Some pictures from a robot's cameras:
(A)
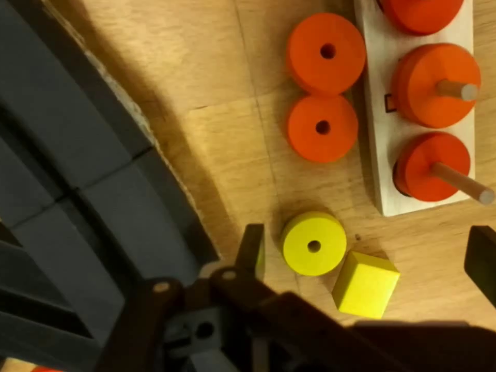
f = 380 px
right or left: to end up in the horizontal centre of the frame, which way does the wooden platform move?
left
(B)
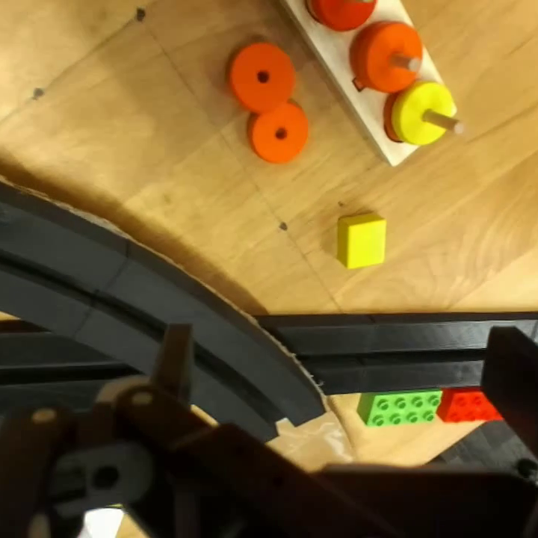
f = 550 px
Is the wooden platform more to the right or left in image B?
right
